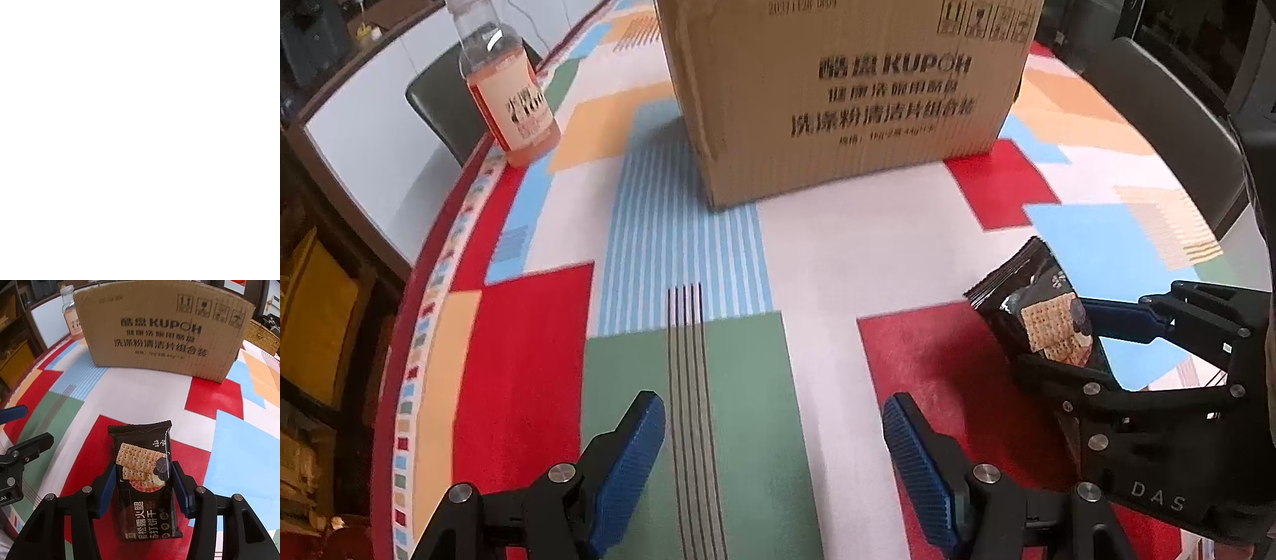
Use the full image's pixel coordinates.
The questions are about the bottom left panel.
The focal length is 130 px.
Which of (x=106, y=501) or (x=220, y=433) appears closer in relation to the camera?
(x=106, y=501)

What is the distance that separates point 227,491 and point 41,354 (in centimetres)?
58.1

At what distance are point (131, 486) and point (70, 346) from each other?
0.40 metres

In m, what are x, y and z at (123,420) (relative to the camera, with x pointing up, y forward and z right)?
(0.000, 0.170, -0.021)

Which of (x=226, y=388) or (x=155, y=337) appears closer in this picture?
(x=155, y=337)

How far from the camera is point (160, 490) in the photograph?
100 millimetres

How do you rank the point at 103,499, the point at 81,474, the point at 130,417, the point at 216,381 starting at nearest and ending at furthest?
1. the point at 103,499
2. the point at 81,474
3. the point at 130,417
4. the point at 216,381

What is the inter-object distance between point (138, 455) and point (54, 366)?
1.020 feet

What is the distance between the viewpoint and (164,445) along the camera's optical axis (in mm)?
112

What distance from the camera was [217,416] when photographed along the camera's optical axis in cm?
16.3

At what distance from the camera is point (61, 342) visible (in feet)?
1.14

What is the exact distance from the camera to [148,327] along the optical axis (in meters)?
0.14

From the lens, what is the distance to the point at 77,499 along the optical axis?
0.204 feet

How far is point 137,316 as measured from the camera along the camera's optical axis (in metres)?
0.13

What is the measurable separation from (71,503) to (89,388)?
0.599 ft

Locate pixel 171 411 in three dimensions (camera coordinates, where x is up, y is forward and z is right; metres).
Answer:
(0.012, 0.172, 0.041)

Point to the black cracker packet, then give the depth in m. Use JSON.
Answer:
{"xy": [145, 474], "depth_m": 0.105}

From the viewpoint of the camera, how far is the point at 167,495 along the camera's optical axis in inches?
3.85
